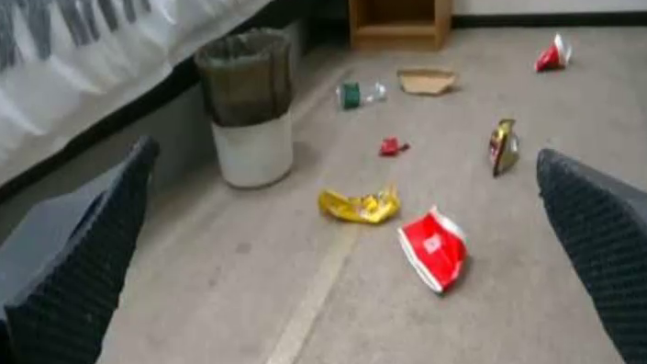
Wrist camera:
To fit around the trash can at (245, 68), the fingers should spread 19.8 centimetres.
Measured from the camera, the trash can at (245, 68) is 103.4 centimetres away.
